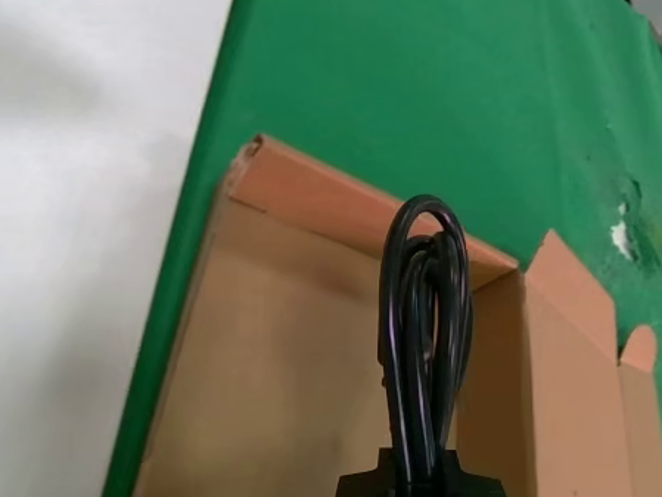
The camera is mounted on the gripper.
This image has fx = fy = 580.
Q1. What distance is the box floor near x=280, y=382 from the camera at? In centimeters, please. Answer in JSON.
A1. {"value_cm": 28.7}

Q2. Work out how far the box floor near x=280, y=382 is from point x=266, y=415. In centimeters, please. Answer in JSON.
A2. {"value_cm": 1.8}

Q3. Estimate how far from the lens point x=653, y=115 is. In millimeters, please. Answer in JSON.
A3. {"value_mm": 682}

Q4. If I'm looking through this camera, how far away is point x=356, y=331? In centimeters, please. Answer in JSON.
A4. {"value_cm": 32.4}

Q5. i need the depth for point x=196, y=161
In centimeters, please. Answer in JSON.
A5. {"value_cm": 30.7}

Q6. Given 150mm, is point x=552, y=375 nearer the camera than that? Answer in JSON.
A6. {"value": false}

